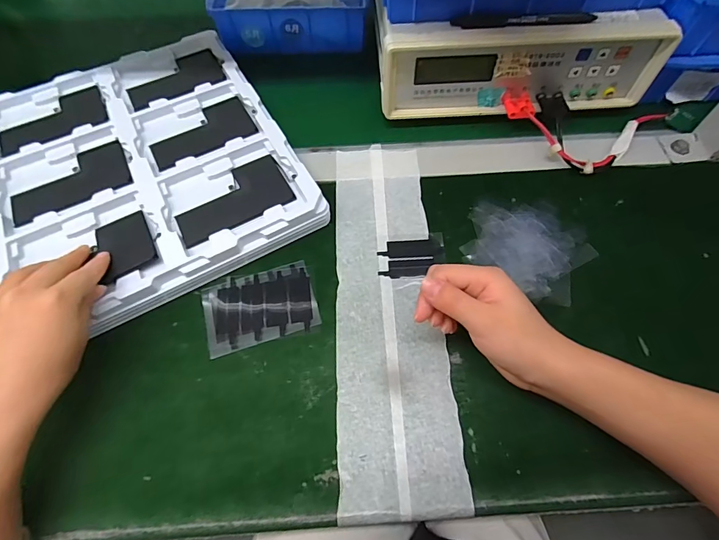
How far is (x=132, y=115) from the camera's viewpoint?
42.9 cm

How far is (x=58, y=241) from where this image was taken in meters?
0.370

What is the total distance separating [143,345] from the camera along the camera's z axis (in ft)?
1.131

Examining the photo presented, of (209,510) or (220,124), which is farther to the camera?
(220,124)

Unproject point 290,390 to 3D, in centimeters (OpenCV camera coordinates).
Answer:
(-5.4, 9.4, 32.3)

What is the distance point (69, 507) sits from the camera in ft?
0.950

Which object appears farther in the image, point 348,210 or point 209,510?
point 348,210

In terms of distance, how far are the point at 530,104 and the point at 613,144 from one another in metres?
0.102

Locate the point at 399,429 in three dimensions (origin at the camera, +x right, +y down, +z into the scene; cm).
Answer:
(3.0, 11.9, 30.8)

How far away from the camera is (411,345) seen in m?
0.339

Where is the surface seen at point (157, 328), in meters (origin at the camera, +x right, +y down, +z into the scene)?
(-0.173, 0.049, 0.350)

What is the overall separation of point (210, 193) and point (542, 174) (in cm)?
34.0

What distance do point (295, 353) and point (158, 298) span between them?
5.05 inches

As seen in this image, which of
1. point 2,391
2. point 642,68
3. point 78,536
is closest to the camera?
point 2,391

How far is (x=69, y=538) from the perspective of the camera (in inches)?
11.04

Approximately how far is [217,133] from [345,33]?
8.49 inches

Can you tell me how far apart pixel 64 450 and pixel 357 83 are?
1.683 ft

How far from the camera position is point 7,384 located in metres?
0.247

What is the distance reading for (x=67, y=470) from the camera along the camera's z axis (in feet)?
0.990

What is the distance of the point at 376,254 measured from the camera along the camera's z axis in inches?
14.99

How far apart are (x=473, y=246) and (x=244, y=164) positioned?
0.243 meters

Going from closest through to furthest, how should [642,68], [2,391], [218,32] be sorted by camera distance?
[2,391] < [642,68] < [218,32]

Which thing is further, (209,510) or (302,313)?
(302,313)
